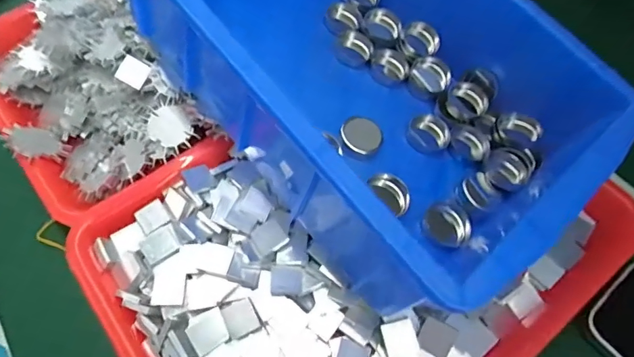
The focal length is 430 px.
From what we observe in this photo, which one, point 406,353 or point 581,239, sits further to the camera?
point 581,239

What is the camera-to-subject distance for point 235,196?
30.4 cm

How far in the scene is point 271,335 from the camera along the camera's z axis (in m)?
0.27

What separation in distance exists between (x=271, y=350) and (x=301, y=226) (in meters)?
0.08

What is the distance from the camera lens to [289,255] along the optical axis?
0.29 metres

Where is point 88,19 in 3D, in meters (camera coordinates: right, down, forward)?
(-0.187, -0.130, 0.353)

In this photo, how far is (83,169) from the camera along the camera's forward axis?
0.33 metres

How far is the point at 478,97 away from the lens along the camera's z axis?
33.0 centimetres

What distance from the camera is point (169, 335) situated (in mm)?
258

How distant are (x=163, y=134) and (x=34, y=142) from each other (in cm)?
10.1

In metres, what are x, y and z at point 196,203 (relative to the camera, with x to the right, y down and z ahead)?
(-0.086, 0.018, 0.306)

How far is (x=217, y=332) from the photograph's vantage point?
0.27 metres

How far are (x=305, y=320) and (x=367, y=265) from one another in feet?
0.18

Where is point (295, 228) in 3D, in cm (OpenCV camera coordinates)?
(-1.4, 3.4, 29.2)

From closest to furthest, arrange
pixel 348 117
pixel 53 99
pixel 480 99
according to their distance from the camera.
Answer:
pixel 348 117 < pixel 480 99 < pixel 53 99

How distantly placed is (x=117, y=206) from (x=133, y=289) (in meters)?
0.06

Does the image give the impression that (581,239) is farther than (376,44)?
No

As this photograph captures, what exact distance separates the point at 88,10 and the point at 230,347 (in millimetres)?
291

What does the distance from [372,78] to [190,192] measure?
0.524ft

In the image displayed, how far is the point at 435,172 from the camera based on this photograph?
297 millimetres

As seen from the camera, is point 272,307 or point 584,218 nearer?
point 272,307

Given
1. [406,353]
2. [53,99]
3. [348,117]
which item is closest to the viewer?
[406,353]

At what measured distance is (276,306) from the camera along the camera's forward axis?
0.28 m
